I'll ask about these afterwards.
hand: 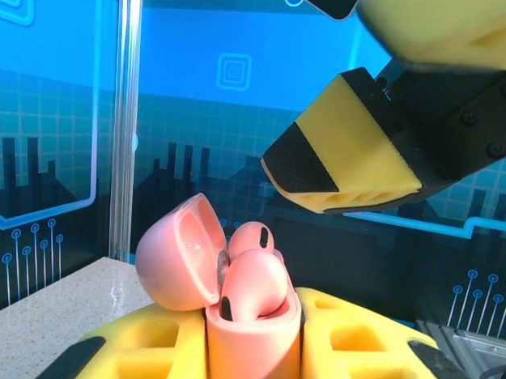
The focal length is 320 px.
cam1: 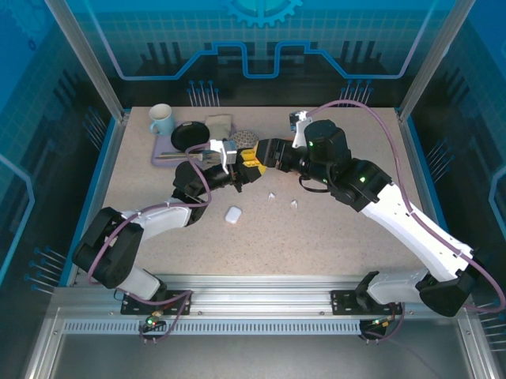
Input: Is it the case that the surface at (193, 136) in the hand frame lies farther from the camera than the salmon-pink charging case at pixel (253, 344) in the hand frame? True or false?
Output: true
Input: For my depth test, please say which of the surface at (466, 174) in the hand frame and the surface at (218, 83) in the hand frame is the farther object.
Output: surface at (218, 83) in the hand frame
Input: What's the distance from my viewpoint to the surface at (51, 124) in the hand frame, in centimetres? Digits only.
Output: 58.8
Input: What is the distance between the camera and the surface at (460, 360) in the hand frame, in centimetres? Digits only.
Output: 55.8
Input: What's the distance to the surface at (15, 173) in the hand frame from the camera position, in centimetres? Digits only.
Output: 53.6
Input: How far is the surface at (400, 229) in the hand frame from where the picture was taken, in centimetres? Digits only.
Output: 65.4
